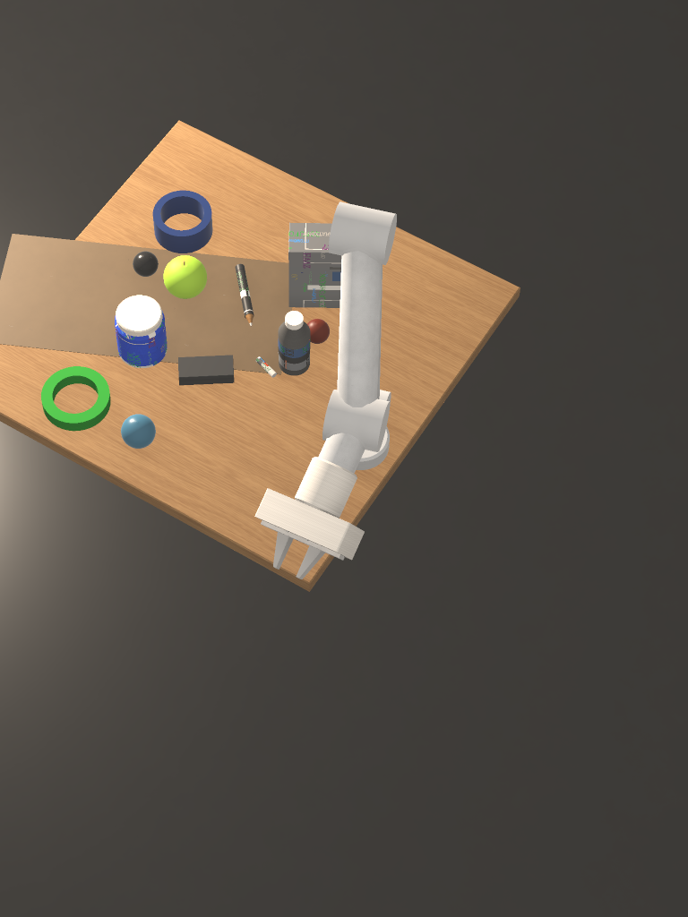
Of the point at <675, 341> and the bottle near <294, 345>, the camera is closer to the bottle near <294, 345>.
Relative to the camera, the block near <206, 370> sits at a depth of 3.46 meters.
Looking through the camera, the ball near <145, 263> is about 3.56 meters away.
The point at <346, 517> appears at a camera distance of 3.35 meters.
The point at <418, 48> is farther from the camera than the point at <506, 818> by 0.99 meters.
The range from the camera to the point at <336, 235> is 2.83 meters.
